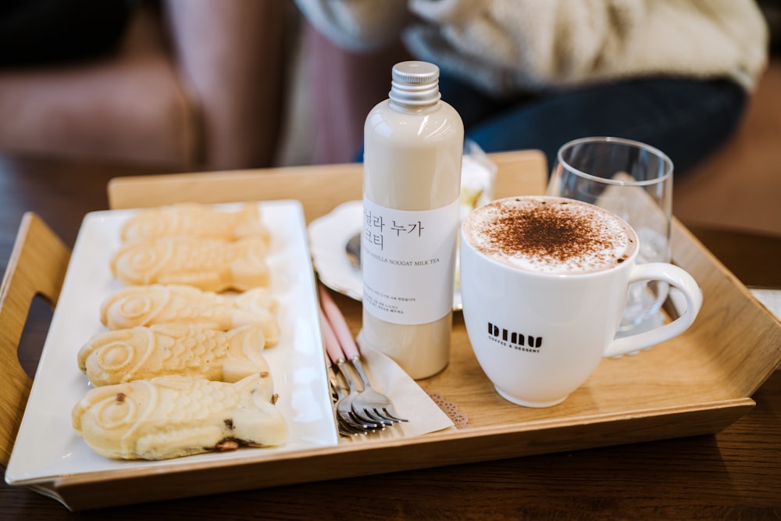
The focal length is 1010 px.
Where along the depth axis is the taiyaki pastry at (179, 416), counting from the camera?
~0.507 meters
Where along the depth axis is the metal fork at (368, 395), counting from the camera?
~0.566 meters
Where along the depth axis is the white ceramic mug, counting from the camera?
~0.509 meters
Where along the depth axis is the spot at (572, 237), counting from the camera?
~0.534 meters
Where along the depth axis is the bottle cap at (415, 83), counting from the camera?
~0.512 meters
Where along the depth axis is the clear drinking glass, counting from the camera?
~0.644 meters
